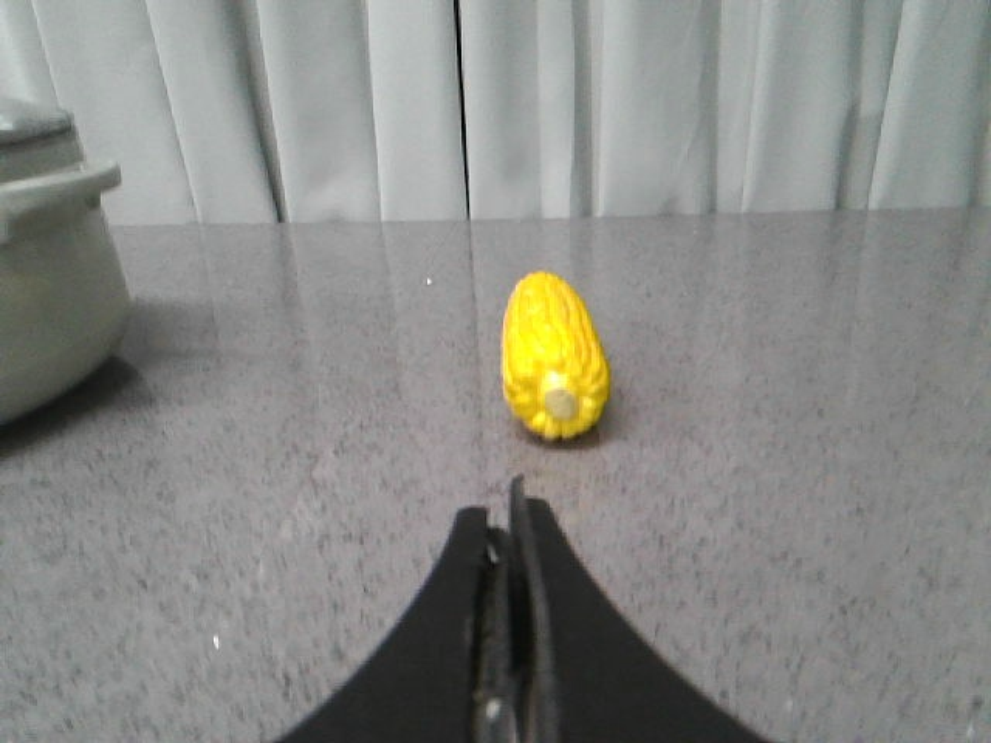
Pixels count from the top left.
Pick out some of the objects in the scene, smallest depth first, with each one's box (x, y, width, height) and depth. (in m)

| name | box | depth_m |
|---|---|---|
| yellow corn cob | [502, 272, 108, 168] | 0.339 |
| gray pot with lid | [0, 98, 130, 328] | 0.389 |

